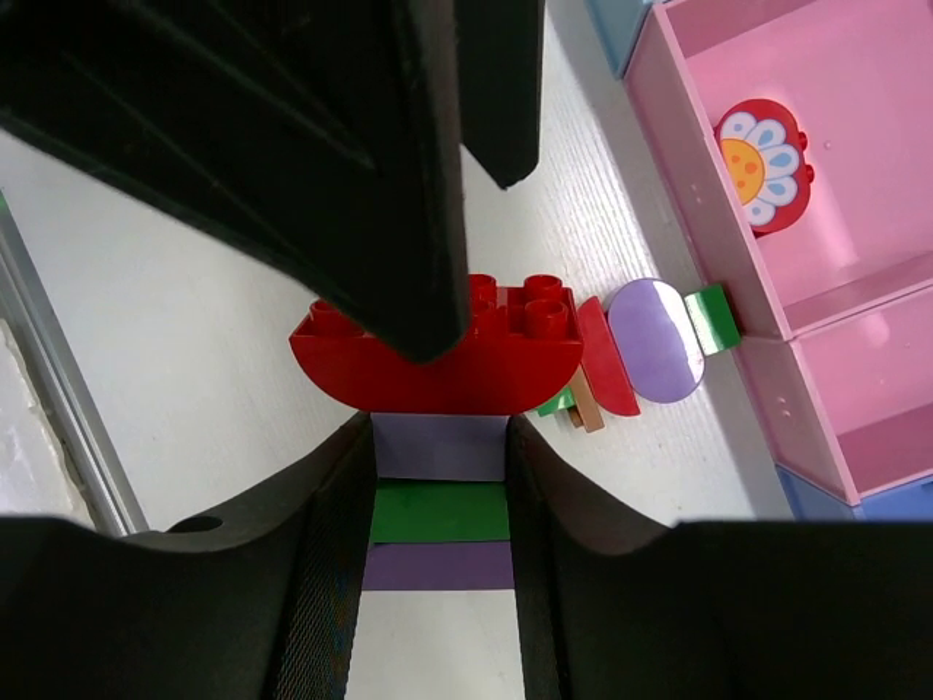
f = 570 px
Query: In a mirror-image copy of the picture, is the small green brick at column 707, row 305 farther right than the purple brick at column 432, row 448?
Result: no
Query: If this image were projected onto a thin screen and watched from behind the screen, would the small green brick at column 707, row 305 appear to the left or right of the purple brick at column 432, row 448?
Result: left
